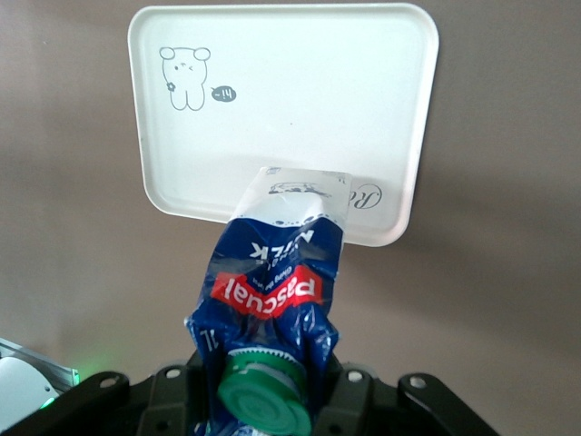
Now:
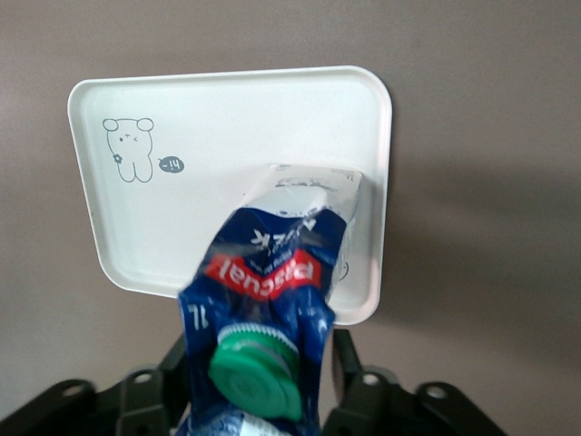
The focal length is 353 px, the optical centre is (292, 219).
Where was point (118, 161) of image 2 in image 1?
[171, 89]
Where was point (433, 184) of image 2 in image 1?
[469, 119]
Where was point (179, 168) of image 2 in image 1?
[231, 97]
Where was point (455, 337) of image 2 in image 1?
[473, 263]
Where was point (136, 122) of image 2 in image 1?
[193, 51]
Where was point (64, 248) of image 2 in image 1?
[108, 174]
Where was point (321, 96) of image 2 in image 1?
[375, 32]
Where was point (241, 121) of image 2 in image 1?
[297, 53]
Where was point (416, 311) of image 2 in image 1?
[440, 238]
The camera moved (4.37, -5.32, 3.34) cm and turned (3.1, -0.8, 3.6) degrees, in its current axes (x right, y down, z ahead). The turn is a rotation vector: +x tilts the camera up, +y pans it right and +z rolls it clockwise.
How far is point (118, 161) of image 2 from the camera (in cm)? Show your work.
Same point in image 1: (171, 89)
Lens distortion: small
Corrected for the turn = (171, 89) rotated by (-3.1, 0.8, -3.6) degrees = (171, 118)
Shift in x = 171 − 118 = 53 px
Pixels from centre = 171 − 292 = -121 px
Depth = (focal length × move right − pixels from centre × move ahead) ÷ shift = (353 × 4.37 − (-121) × 3.34) ÷ 53 = (1542.61 − (-404.14)) ÷ 53 = 1946.75 ÷ 53 = 36.7 cm
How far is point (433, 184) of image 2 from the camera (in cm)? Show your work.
Same point in image 1: (469, 119)
Lens distortion: small
Corrected for the turn = (469, 119) rotated by (-3.1, 0.8, -3.6) degrees = (467, 128)
Shift in y = 128 − 184 = -56 px
Pixels from centre = 128 − 219 = -91 px
Depth = (focal length × move down − pixels from centre × move ahead) ÷ shift = (353 × (-5.32) − (-91) × 3.34) ÷ (-56) = (-1877.96 − (-303.94)) ÷ (-56) = -1574.02 ÷ (-56) = 28.1 cm
